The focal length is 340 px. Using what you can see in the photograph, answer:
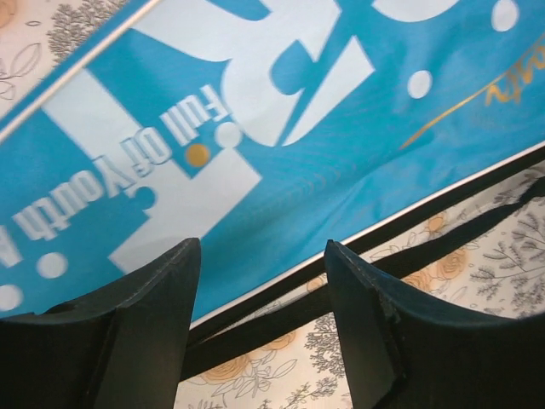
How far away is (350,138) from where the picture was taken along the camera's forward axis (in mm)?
214

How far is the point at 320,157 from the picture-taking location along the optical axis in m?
0.211

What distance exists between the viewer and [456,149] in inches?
9.46

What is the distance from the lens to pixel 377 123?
0.718 feet

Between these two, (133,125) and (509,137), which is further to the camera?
(509,137)

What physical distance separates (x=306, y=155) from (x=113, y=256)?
13.2 cm

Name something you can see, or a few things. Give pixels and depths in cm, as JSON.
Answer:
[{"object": "black strap", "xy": [281, 333], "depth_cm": 23.5}]

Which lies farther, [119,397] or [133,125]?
[133,125]

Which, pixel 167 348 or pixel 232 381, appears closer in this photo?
pixel 167 348

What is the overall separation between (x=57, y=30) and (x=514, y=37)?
0.954 ft

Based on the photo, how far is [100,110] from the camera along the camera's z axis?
18.0cm

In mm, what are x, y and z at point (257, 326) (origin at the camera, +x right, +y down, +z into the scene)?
(-6, 82, 229)

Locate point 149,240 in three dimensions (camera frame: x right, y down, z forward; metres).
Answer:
(-0.070, 0.020, 0.200)

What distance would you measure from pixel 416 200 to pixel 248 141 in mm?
131

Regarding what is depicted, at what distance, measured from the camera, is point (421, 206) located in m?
0.243

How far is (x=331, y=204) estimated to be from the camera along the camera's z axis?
0.736 feet

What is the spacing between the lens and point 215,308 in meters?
0.218
